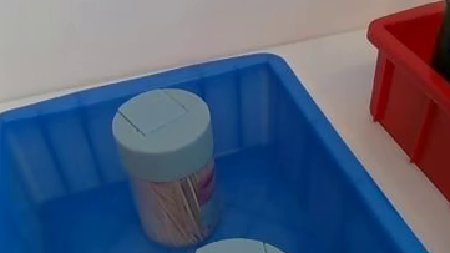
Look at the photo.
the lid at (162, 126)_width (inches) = 1.8
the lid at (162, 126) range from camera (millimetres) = 232
